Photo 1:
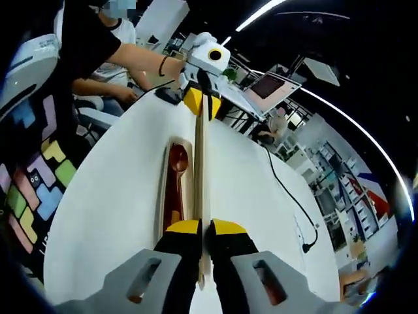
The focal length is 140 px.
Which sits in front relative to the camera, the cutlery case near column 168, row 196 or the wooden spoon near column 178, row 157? cutlery case
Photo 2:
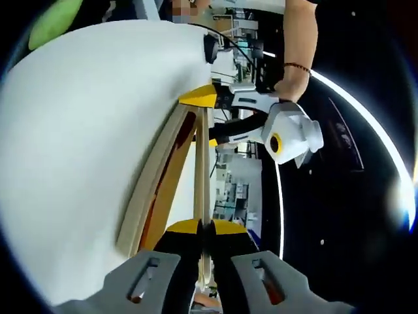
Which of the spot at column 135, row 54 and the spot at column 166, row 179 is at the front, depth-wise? spot at column 135, row 54
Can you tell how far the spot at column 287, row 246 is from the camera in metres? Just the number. 2.627
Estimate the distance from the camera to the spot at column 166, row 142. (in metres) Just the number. 0.147
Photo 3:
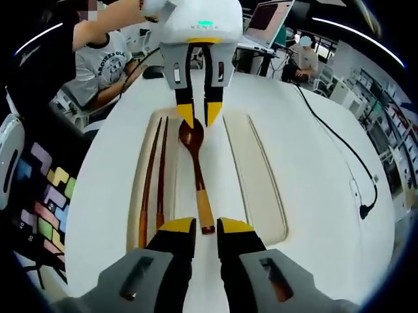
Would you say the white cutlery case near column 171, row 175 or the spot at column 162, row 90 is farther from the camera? spot at column 162, row 90
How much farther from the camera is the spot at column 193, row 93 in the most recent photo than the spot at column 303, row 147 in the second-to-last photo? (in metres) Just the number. 0.158
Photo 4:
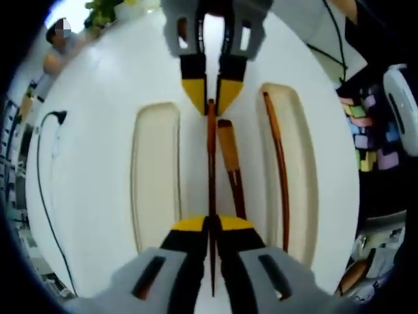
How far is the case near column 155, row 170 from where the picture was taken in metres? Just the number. 0.135
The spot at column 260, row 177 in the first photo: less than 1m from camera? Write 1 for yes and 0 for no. 1
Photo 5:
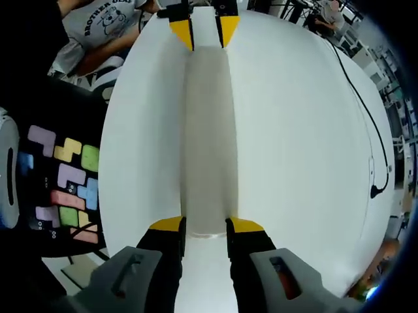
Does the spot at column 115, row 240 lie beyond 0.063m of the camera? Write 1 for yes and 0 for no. 1
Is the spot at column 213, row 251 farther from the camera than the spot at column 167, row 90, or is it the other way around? spot at column 167, row 90
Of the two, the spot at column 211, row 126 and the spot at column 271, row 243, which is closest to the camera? spot at column 271, row 243
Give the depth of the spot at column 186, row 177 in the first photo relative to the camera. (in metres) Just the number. 0.258
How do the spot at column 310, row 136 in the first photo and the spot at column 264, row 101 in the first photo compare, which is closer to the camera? spot at column 264, row 101 in the first photo
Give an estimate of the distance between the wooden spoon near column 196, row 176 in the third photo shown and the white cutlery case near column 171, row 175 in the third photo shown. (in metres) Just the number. 0.035
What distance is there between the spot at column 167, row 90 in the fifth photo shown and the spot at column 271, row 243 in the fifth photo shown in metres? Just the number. 0.199
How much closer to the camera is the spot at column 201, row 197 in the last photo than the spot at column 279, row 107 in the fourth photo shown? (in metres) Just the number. 0.031
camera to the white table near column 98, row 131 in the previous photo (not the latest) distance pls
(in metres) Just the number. 0.149
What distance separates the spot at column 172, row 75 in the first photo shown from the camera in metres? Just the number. 0.302
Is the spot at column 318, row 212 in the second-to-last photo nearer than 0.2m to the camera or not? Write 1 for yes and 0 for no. 1
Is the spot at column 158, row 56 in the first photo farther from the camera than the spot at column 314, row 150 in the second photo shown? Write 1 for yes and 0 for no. 1
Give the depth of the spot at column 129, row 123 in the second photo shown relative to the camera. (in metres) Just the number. 0.105
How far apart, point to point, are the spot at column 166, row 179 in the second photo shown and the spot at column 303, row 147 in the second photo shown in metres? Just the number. 0.178
